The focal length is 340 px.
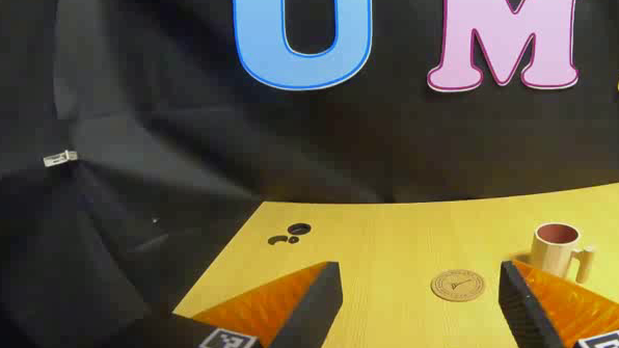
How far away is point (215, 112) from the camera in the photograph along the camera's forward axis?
0.74 metres

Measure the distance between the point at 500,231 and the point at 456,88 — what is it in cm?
36.3

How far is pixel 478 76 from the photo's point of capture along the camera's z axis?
586mm

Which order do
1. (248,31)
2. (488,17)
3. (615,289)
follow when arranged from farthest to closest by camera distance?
(248,31), (488,17), (615,289)

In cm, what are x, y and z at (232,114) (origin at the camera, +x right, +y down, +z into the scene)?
(-18.2, -14.3, 74.1)

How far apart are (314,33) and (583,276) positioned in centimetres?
70.6

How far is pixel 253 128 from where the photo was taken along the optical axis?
0.76m

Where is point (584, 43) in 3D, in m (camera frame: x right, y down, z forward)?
(0.580, -0.313, 0.481)

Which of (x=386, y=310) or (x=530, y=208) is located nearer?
(x=386, y=310)

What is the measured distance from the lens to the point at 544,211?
63.5 cm

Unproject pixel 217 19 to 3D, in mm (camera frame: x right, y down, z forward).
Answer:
(-221, -350, 626)

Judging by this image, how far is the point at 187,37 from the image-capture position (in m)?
0.66

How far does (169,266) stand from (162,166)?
289mm

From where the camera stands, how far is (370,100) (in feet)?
2.18

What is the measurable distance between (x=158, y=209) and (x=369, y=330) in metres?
0.60

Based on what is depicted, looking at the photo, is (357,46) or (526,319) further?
(357,46)

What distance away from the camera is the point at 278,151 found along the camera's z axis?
0.78 m

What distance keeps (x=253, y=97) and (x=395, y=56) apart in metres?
0.32

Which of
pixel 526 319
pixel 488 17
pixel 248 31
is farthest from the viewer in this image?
pixel 248 31

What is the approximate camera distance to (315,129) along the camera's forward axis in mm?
728

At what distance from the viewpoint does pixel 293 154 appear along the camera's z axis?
779 millimetres

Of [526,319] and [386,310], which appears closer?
[526,319]

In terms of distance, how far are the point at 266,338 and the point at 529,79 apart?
28.31 inches
